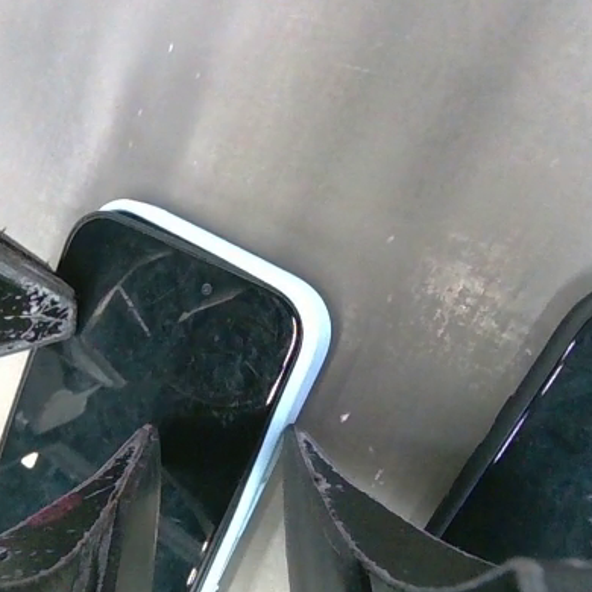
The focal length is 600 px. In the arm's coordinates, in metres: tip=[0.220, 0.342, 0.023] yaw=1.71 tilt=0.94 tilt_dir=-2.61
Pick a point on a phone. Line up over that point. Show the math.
Phone: pixel (201, 340)
Going straight down, the gripper lands at: (224, 440)
Offset right in the image ≈ -0.005 m
Offset up in the image ≈ 0.025 m
Image right, in the arm's axes = (cos(yaw), sin(yaw)) = (cos(1.71), sin(1.71)) = (-0.139, 0.990)
Image up, in the arm's axes = (-sin(yaw), cos(yaw)) = (-0.990, -0.139)
Move = offset right × image right + offset up × image up = -0.005 × (-0.139, 0.990) + 0.025 × (-0.990, -0.139) = (-0.024, -0.008) m
Goal = tip + move = (0.220, 0.342) + (-0.024, -0.008) = (0.196, 0.334) m
Length of the move = √((-0.024)² + (-0.008)²) = 0.025 m
Lined up to begin with (within 0.02 m)? 0.025 ≥ 0.02, so no
